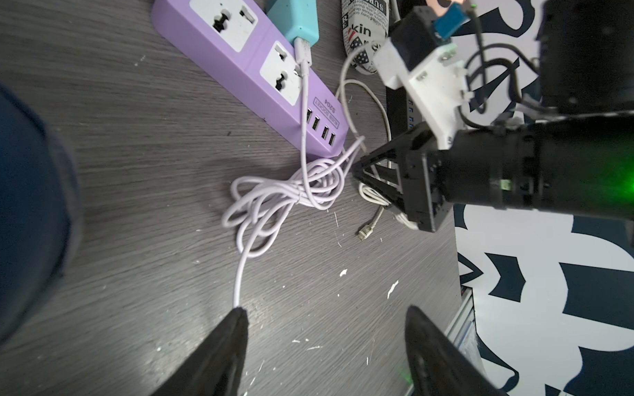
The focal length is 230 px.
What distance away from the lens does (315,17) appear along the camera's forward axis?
183 mm

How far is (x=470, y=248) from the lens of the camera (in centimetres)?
56.2

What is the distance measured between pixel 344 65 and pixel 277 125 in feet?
0.40

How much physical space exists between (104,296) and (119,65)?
4.72 inches

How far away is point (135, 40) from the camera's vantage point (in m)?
0.14

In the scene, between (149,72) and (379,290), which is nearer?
(149,72)

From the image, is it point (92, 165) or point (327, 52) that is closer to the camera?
point (92, 165)

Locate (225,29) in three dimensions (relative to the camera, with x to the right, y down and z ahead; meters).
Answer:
(-0.058, -0.100, 0.144)

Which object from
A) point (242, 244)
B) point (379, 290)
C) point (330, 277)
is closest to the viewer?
point (242, 244)

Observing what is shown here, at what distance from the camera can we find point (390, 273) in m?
0.33

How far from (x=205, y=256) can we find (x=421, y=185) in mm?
162

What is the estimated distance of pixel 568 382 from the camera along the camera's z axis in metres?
0.47

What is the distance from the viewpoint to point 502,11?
1.488 feet

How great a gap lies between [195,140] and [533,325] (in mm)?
714

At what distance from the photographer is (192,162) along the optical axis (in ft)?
0.51

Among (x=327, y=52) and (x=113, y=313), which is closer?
(x=113, y=313)

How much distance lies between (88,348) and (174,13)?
0.569 ft

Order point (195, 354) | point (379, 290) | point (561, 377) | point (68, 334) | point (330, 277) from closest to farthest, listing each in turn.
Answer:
point (195, 354)
point (68, 334)
point (330, 277)
point (379, 290)
point (561, 377)

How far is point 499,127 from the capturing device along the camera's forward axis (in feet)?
0.50

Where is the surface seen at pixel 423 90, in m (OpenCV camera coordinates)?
(0.078, -0.073, 0.164)

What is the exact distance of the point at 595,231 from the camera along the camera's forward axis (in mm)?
413

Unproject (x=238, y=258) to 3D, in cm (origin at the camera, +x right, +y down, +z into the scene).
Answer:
(-5.9, 4.2, 17.8)

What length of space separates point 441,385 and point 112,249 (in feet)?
0.53
